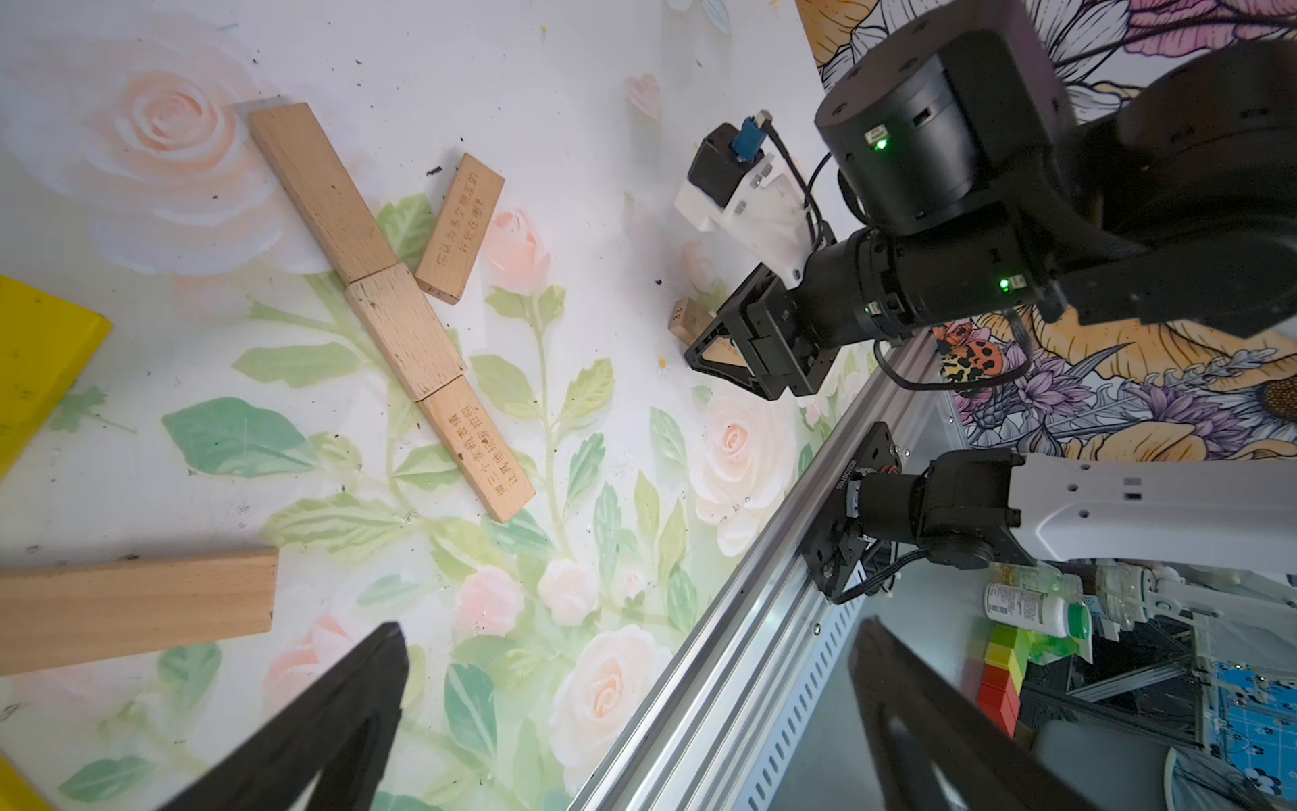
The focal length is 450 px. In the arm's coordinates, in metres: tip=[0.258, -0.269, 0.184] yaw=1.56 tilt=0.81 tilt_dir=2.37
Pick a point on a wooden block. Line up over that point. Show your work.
Wooden block: at (101, 626)
Spot straight below the gripper: (434, 520)
Offset right in the picture ≈ -0.112 m
Offset up in the picture ≈ -0.020 m
Picture right, in the arm's axes = (cos(yaw), sin(yaw)) = (cos(1.56), sin(1.56)) = (0.011, 1.000)
Picture up, in the arm's axes = (-sin(yaw), cos(yaw)) = (-1.000, 0.011)
Move = offset right * picture right + offset up * picture up = -0.112 * (0.011, 1.000) + (-0.020) * (-1.000, 0.011) = (0.019, -0.112) m
Goal = tip + move = (0.258, -0.269) + (0.019, -0.112) = (0.277, -0.381) m
Distance to move = sqrt(0.019^2 + (-0.112)^2) = 0.114 m
Lined up before moving (within 0.02 m)? 0.114 >= 0.02, so no
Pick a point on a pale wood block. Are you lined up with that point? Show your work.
Pale wood block: at (389, 302)
Spot straight below the gripper: (434, 520)
Offset right in the picture ≈ -0.027 m
Offset up in the picture ≈ 0.103 m
Picture right, in the arm's axes = (cos(yaw), sin(yaw)) = (cos(1.56), sin(1.56)) = (0.011, 1.000)
Picture up, in the arm's axes = (-sin(yaw), cos(yaw)) = (-1.000, 0.011)
Move = offset right * picture right + offset up * picture up = -0.027 * (0.011, 1.000) + 0.103 * (-1.000, 0.011) = (-0.103, -0.026) m
Goal = tip + move = (0.258, -0.269) + (-0.103, -0.026) = (0.155, -0.295) m
Distance to move = sqrt((-0.103)^2 + (-0.026)^2) = 0.106 m
Lined up (within 0.02 m)? 0.106 >= 0.02, so no
